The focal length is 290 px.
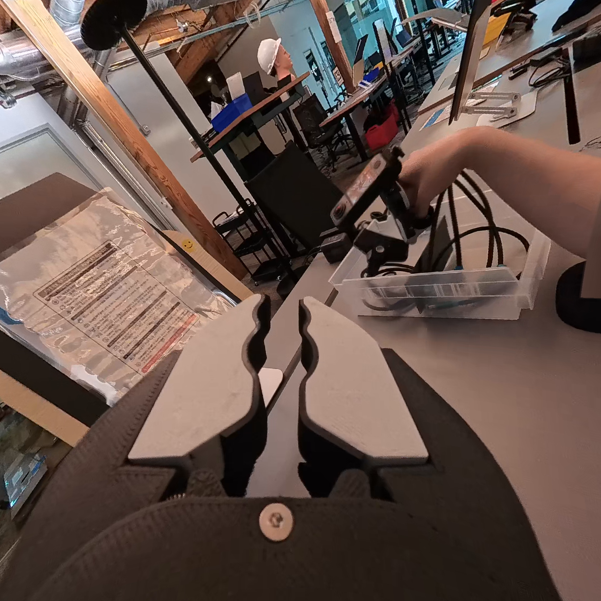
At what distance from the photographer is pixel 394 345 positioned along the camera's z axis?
49.2 cm

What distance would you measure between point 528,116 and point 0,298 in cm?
136.9

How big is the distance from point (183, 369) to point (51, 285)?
0.420 meters

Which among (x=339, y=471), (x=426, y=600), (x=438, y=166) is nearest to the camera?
(x=426, y=600)

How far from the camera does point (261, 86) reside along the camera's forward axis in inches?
105.02

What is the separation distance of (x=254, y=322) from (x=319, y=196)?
1251 mm

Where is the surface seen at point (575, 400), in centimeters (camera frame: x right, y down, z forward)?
(28.3, 10.6, 31.0)

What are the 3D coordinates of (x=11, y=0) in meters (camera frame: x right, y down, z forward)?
(-2.077, -2.136, 2.135)

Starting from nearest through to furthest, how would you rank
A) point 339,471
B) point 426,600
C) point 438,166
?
point 426,600 < point 339,471 < point 438,166

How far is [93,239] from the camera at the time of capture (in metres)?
0.423

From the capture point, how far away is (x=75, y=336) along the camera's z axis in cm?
37.3

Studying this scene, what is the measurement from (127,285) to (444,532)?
48.1 centimetres

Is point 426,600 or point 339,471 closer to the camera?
point 426,600

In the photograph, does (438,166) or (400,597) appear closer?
(400,597)

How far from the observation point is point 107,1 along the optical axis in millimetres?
1456

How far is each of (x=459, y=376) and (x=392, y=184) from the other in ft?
0.920

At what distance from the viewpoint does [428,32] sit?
5232mm

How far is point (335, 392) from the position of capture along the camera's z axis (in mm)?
78

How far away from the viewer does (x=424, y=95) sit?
5305 mm

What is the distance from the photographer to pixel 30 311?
0.355 m

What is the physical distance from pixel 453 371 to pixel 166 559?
0.431m

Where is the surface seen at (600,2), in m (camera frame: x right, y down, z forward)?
(1.270, -1.258, 1.398)

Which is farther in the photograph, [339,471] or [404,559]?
[339,471]
